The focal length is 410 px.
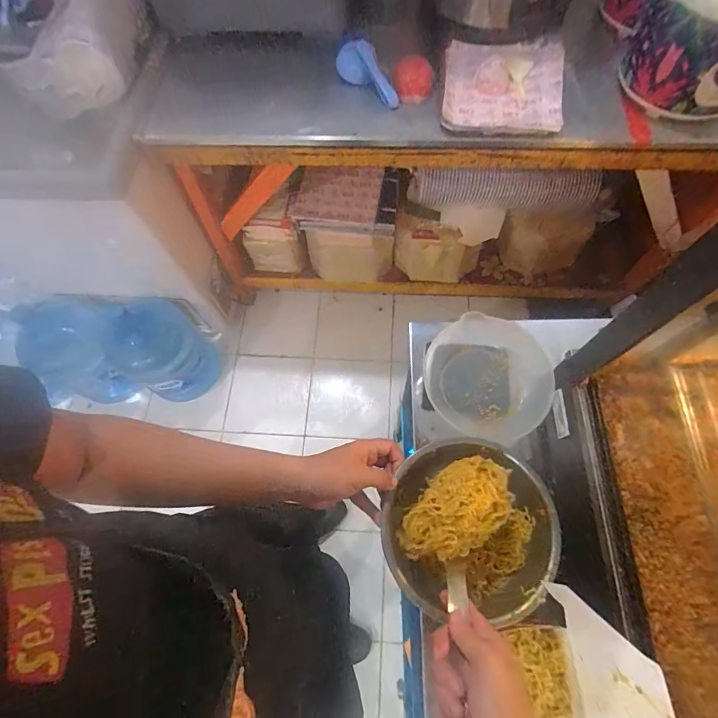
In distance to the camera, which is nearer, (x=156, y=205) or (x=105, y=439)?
(x=105, y=439)

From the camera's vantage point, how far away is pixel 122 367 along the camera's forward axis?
117.2 centimetres

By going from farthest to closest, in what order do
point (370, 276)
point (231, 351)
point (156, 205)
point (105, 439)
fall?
point (231, 351), point (370, 276), point (156, 205), point (105, 439)

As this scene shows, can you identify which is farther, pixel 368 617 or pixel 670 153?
pixel 368 617

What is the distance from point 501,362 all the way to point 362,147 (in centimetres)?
56.4

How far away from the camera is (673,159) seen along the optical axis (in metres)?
0.850

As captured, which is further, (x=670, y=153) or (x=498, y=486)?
(x=670, y=153)

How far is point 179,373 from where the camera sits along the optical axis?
4.070ft

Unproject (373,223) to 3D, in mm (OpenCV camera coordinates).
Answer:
(42, -387, 1159)

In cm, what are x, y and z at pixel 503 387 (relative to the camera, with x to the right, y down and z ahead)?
(20.6, 4.1, 58.0)

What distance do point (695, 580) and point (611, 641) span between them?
0.338 ft

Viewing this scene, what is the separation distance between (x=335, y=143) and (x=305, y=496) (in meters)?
0.718

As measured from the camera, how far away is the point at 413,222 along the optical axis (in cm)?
117.6

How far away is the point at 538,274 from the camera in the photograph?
1.328 metres

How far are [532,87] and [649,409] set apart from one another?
755mm

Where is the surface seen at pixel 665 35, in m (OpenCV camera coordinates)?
(0.559, -0.589, 0.741)

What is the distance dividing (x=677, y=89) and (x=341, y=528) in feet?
4.365

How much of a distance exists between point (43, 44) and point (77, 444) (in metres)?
0.932

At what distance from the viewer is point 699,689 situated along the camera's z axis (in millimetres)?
354

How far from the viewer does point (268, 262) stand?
132.2 centimetres

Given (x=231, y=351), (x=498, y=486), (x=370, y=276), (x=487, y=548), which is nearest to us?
(x=498, y=486)

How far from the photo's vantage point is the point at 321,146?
86.0cm

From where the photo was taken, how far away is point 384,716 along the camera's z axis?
3.645ft
